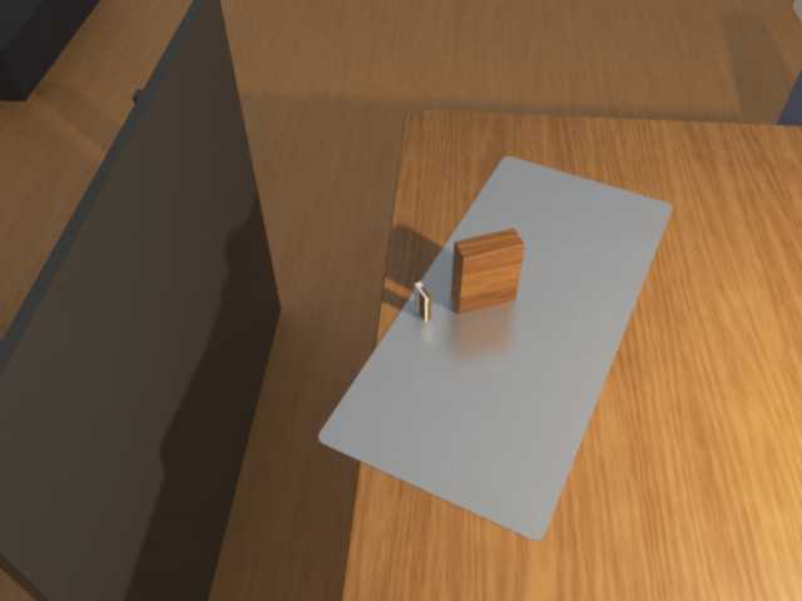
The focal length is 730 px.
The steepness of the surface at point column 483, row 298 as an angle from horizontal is 90°.
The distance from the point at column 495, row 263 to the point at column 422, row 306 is 0.128 metres.
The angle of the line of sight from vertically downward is 41°.
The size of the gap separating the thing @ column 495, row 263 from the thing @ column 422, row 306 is 0.045 metres.
